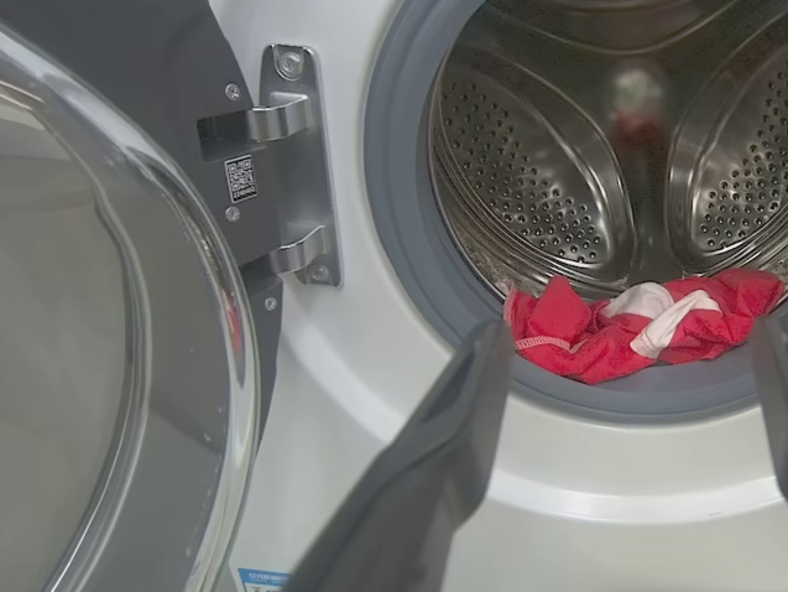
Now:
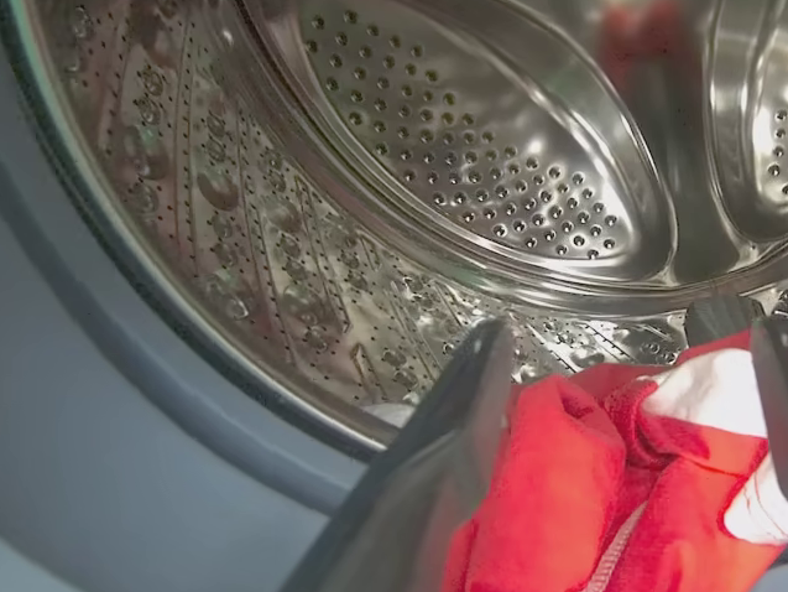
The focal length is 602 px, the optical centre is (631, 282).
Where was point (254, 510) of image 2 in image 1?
[484, 296]
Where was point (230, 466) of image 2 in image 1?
[475, 280]
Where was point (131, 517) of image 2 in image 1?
[456, 277]
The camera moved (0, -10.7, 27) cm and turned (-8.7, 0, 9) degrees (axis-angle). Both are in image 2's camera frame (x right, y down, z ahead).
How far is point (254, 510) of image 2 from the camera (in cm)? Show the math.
Match in image 1: (484, 296)
Lens distortion: too large to triangulate
Estimated depth ≈ 17.5 cm
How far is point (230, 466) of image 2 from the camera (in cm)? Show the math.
Match in image 1: (475, 280)
Lens distortion: too large to triangulate
Estimated depth ≈ 17.9 cm
